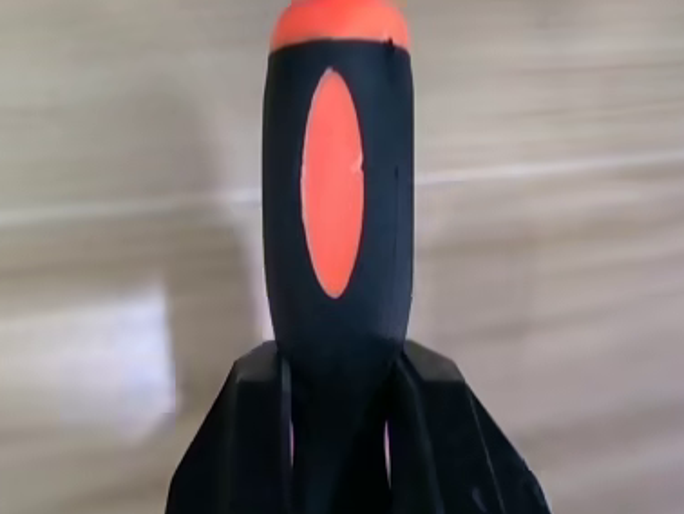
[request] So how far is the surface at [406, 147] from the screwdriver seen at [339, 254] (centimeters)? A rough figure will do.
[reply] roughly 2 centimeters
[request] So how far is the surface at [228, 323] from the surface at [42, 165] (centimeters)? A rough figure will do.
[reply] roughly 7 centimeters
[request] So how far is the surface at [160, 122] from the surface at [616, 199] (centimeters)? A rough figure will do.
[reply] roughly 15 centimeters
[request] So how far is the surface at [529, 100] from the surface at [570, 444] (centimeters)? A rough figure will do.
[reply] roughly 11 centimeters
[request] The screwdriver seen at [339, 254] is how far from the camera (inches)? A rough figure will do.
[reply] roughly 5 inches
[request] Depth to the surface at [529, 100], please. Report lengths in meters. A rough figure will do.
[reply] roughly 0.24 meters
